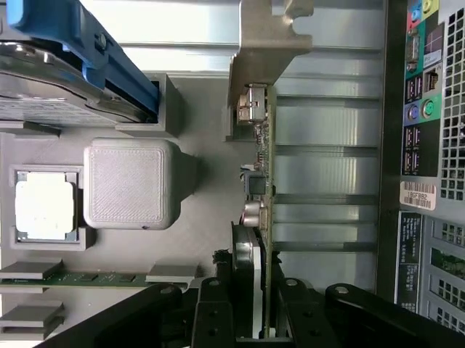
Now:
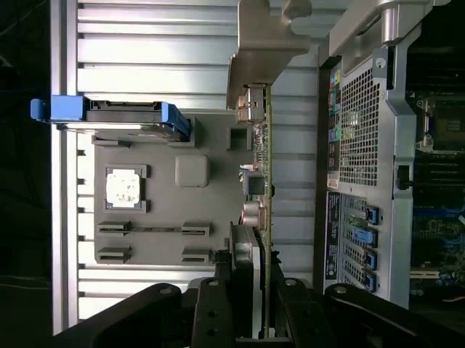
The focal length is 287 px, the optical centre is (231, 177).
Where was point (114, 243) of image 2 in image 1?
[35, 299]
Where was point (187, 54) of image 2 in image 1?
out of view
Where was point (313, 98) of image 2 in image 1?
[376, 53]
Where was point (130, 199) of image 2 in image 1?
[57, 224]
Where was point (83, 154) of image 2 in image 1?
out of view
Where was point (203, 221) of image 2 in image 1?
[185, 261]
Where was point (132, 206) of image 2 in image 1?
[62, 237]
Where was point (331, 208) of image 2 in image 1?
[406, 240]
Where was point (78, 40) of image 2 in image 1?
out of view
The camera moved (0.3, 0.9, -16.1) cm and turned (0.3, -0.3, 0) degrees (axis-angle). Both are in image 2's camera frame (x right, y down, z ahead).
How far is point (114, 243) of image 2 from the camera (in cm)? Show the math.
In image 1: (35, 299)
Lens distortion: small
Without the rotation = (35, 299) rotated by (-0.3, 0.3, 0) degrees = (37, 300)
Disparity in x = 37 - 114 = -77 px
Pixels from centre = 37 - 231 = -194 px
Depth = (focal length × move right - pixels from centre × move ahead) / disparity = (287 × 0.3 - (-194) × (-16.1)) / (-77) = (86.1 - 3123.4) / (-77) = -3037.3 / (-77) = 39.4 cm
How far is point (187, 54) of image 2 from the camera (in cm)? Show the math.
In image 1: out of view, so can't triangulate
Depth by eye ≈ 38.8 cm
